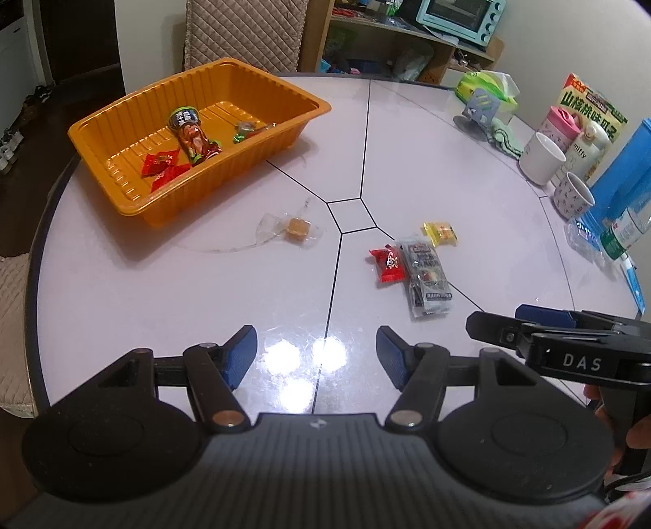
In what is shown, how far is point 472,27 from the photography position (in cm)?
94.9

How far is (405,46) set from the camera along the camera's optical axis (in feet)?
3.82

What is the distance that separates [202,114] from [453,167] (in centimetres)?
40.3

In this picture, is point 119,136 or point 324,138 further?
point 324,138

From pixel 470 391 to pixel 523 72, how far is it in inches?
56.29

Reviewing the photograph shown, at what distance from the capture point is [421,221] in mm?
359

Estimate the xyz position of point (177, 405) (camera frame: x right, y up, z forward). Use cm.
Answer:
(-11.1, -11.8, 20.1)

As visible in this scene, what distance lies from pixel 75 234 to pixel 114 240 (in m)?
0.06

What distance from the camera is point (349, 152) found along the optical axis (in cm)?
40.6

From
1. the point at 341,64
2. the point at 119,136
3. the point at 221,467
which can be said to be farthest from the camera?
the point at 341,64

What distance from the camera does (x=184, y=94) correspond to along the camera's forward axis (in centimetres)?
36.3

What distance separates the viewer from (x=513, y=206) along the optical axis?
1.409 feet

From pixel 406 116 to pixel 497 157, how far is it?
0.674 feet

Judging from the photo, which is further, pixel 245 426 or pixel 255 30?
pixel 255 30

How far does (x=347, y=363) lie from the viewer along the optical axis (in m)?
0.25

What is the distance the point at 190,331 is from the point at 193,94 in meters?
0.34

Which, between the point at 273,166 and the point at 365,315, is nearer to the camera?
the point at 365,315

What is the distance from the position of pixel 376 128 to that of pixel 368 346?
1.163 ft

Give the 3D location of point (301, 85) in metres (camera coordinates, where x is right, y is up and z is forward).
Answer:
(-0.031, 0.319, 0.502)

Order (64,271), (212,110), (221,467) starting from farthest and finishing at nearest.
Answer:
1. (212,110)
2. (64,271)
3. (221,467)

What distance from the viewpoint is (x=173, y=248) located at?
27.6 cm

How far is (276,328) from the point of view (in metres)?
0.25

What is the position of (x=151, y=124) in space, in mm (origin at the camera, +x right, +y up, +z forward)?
(-232, 185, 348)
